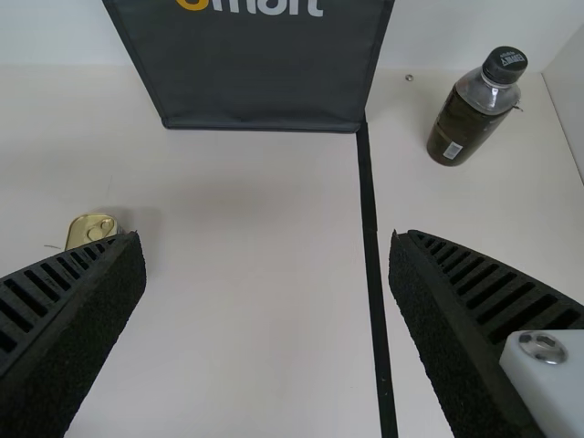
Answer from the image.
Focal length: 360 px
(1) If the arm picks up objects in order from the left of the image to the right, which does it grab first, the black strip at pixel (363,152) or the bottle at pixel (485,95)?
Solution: the black strip
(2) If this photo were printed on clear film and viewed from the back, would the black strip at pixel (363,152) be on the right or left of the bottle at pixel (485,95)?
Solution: right
